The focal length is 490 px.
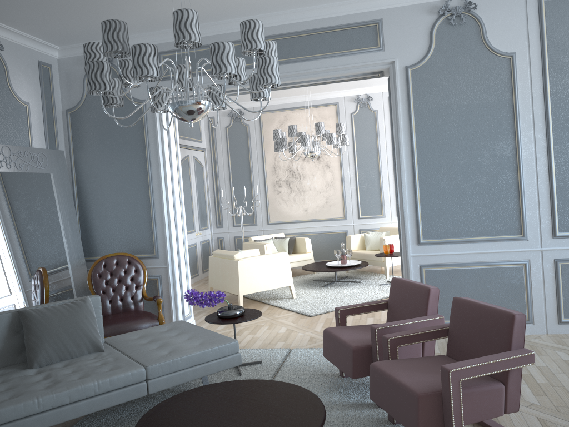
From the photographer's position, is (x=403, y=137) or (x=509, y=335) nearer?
(x=509, y=335)

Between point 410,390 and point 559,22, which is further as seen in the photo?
point 559,22

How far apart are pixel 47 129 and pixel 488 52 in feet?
12.4

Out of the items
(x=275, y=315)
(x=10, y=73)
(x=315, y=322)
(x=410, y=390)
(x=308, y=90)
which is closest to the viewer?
(x=410, y=390)

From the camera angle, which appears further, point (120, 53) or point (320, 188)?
point (320, 188)

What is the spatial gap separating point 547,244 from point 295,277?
392 centimetres

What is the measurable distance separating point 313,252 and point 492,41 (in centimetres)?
469

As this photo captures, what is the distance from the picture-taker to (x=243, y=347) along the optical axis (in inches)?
160

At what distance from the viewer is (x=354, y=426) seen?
2563 millimetres

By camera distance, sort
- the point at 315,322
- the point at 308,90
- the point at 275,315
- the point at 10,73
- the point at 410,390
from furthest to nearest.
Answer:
the point at 308,90 > the point at 275,315 > the point at 315,322 > the point at 10,73 > the point at 410,390

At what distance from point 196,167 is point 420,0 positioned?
15.5 ft

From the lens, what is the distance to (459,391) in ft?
6.77

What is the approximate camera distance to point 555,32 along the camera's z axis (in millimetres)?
3712

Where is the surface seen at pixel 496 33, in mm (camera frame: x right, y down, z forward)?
(1634, -1323, 3797)

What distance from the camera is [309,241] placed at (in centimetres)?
726

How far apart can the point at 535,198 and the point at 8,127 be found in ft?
13.8

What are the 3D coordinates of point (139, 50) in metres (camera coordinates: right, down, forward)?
(-0.61, -0.65, 2.09)

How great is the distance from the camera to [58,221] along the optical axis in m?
4.32

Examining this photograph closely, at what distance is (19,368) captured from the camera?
2.81m

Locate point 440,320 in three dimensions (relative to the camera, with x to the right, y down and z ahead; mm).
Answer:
(906, 669, 2854)

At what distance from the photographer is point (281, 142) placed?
6.15 m

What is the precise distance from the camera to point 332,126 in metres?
7.73

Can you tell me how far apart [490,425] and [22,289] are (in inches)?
131
